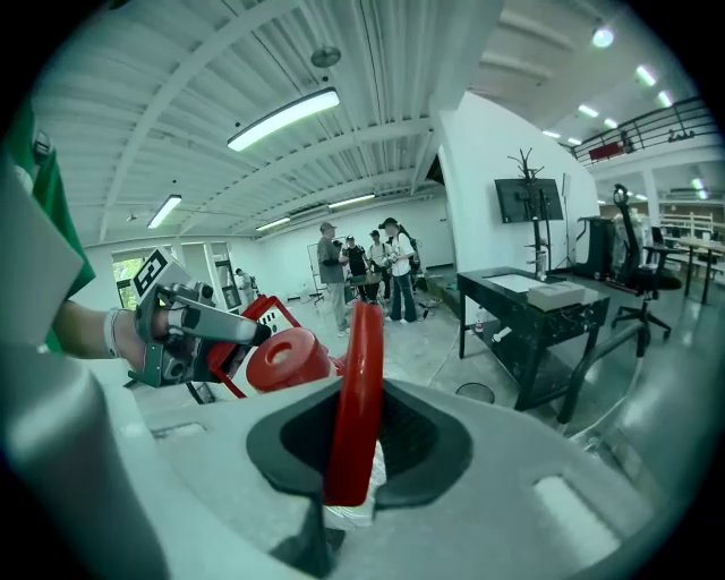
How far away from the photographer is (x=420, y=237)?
4650 millimetres

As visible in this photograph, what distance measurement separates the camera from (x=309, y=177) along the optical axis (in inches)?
110.99

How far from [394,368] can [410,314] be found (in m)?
1.081

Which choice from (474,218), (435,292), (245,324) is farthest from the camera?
(435,292)

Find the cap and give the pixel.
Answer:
(283, 360)

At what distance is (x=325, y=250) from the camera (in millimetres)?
2287

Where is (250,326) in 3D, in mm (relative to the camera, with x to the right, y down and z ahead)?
(-109, 33, 144)

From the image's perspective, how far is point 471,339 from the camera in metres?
1.761

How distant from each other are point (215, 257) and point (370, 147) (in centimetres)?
473.2

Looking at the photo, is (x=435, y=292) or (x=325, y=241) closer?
(x=325, y=241)

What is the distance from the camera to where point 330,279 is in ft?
7.718

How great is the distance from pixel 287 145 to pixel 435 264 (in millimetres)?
4609

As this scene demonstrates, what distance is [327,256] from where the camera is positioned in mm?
2274

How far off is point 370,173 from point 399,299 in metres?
2.681

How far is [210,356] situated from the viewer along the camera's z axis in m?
0.132

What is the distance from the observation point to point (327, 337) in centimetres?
256.9

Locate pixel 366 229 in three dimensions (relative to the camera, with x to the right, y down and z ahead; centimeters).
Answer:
(4.1, -177.6, 464.1)

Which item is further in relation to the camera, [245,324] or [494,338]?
[494,338]
